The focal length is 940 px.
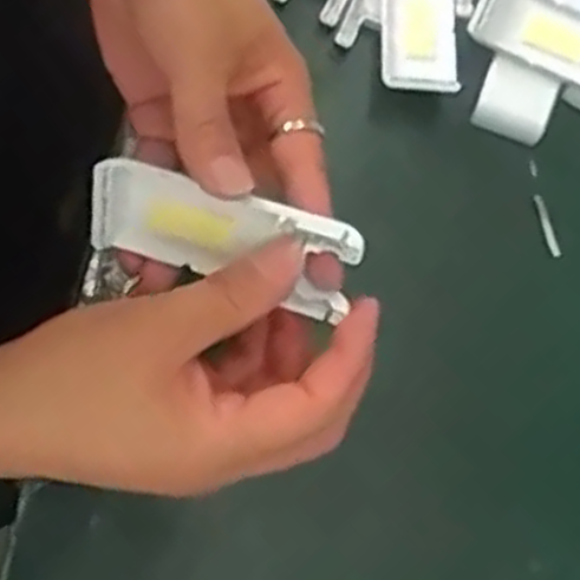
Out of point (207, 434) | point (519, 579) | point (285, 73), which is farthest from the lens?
point (519, 579)

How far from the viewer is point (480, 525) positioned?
486mm

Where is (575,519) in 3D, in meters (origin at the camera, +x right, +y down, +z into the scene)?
(0.143, 0.114, 0.481)

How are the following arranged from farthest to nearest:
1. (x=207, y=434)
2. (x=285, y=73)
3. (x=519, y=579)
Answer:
(x=519, y=579) → (x=285, y=73) → (x=207, y=434)

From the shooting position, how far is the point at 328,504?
19.48 inches

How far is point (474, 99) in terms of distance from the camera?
1.692 feet

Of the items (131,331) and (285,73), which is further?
(285,73)

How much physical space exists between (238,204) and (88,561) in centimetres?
19.8

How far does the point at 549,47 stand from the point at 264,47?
8.24 inches

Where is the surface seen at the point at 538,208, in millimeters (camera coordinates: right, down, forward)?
(134, -44, 510)

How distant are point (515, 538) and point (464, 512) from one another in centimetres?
2.7

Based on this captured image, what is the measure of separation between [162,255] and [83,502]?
144 millimetres

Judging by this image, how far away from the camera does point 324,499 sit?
494 mm

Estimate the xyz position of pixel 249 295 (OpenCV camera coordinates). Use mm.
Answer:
(-15, 2, 341)

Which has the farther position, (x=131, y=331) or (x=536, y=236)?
(x=536, y=236)

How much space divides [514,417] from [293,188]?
0.212 meters

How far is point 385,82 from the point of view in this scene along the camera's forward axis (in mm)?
498

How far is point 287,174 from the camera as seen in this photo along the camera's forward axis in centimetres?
36.3

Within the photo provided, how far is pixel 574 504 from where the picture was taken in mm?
482

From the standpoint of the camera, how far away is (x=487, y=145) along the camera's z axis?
519 millimetres

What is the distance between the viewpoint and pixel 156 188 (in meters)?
0.355

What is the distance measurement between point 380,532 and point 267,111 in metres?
0.233

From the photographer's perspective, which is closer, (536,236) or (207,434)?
(207,434)
